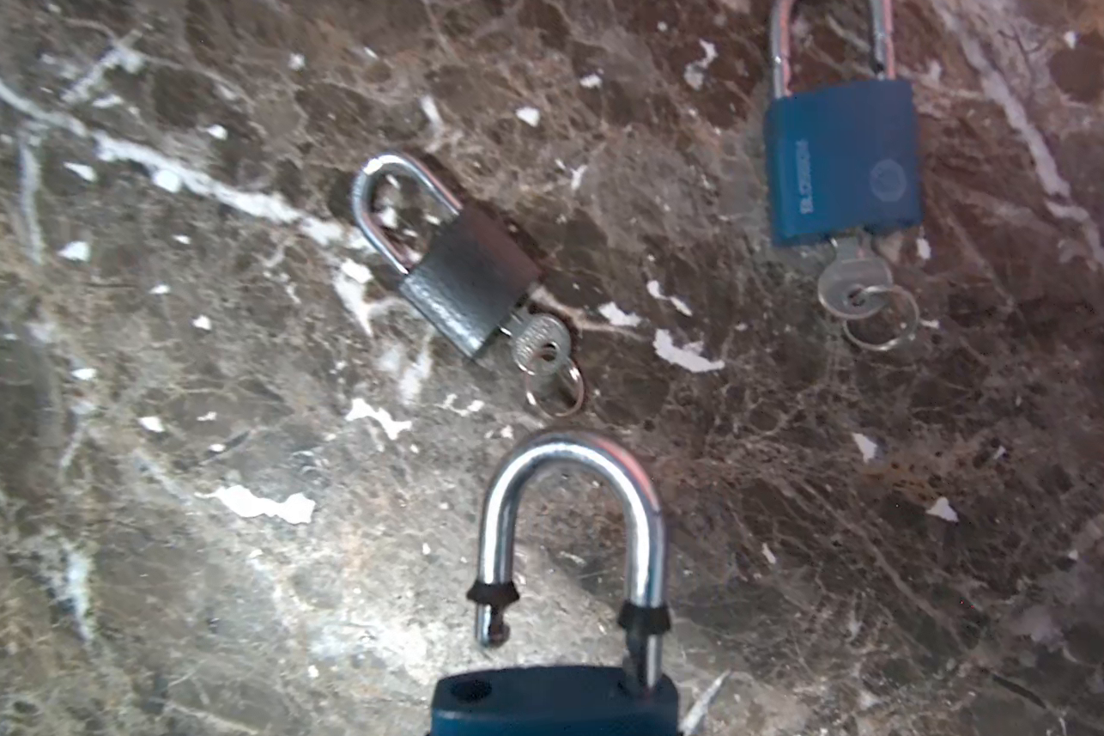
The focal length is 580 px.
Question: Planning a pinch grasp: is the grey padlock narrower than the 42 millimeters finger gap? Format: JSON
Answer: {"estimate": true}

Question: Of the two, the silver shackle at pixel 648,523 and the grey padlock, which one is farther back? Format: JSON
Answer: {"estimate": "grey padlock"}

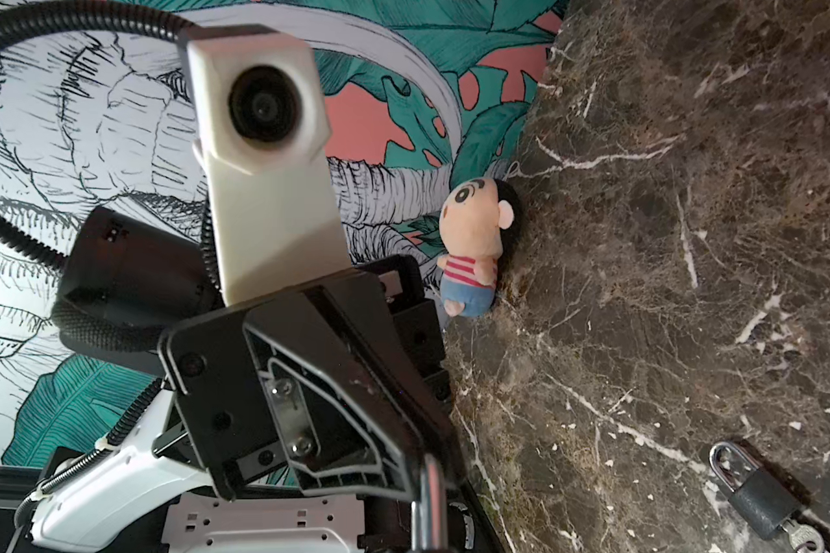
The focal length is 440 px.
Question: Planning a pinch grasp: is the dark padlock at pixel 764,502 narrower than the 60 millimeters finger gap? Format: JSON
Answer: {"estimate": true}

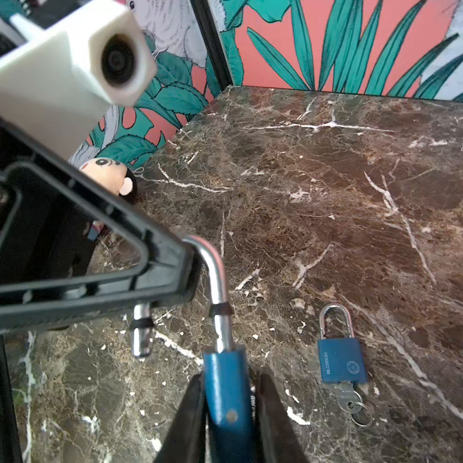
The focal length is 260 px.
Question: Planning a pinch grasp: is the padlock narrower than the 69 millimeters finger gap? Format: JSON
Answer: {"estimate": true}

